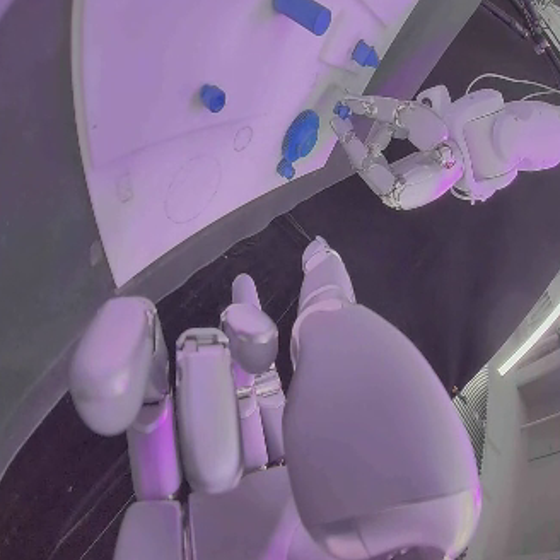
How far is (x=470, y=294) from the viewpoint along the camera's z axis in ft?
2.35

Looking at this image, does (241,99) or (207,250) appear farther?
(207,250)

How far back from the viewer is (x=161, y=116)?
133mm

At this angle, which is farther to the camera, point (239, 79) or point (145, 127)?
point (239, 79)

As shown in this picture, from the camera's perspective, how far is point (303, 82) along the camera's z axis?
8.71 inches

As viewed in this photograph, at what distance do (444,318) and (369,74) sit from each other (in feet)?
2.72

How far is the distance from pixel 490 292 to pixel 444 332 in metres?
0.24

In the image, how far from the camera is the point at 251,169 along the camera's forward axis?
0.27 m

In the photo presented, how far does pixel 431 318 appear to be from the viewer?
817 mm

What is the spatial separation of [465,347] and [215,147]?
109.1 cm

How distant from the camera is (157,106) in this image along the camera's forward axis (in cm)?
12.5

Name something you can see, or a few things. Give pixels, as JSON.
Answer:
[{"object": "board", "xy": [163, 57]}]

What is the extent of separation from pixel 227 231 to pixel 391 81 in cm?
42.3

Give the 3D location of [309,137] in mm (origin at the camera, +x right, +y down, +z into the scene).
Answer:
(36, -153, 286)

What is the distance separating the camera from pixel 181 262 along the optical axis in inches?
11.03

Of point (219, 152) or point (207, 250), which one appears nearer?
point (219, 152)

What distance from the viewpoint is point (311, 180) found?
45.4 cm

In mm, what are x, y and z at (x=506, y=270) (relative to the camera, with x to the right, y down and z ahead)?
(891, -72, 633)
